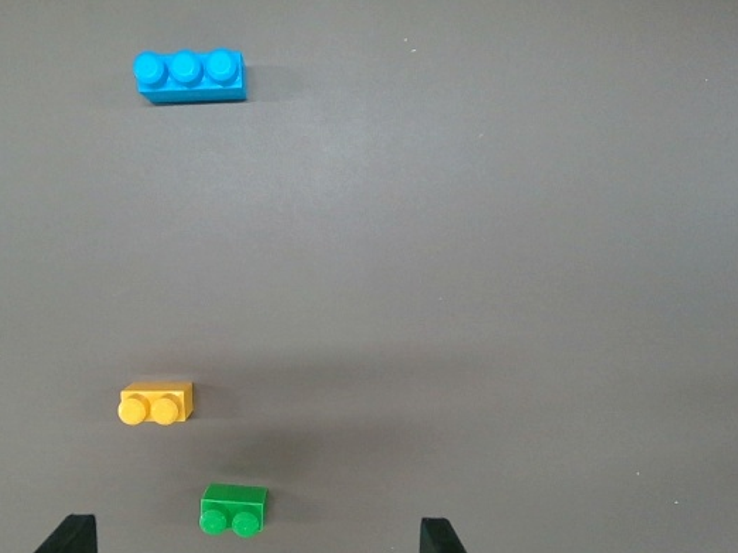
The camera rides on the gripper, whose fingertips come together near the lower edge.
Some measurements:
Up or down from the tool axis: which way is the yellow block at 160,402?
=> down
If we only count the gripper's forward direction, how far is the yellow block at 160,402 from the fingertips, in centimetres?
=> ~35.1cm
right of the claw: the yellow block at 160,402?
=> no
